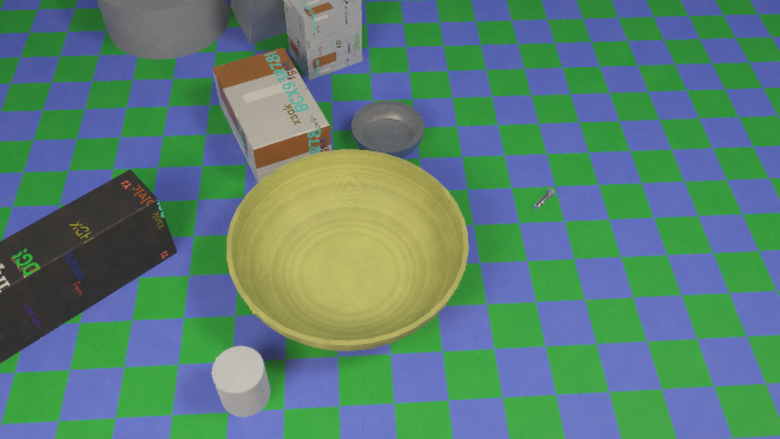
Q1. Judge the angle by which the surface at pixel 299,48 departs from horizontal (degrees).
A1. 90 deg

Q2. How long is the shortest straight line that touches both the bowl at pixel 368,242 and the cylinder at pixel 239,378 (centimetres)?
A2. 1.6 centimeters

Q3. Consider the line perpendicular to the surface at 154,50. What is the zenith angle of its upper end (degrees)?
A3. 90 deg

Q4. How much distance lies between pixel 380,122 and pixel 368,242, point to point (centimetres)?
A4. 11.5 centimeters

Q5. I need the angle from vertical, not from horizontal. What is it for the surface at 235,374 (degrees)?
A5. 90 deg

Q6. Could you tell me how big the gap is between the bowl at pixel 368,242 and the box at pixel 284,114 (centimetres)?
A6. 2.3 centimeters

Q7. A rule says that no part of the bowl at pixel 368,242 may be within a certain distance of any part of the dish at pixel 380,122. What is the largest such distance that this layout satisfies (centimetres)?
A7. 3.3 centimeters

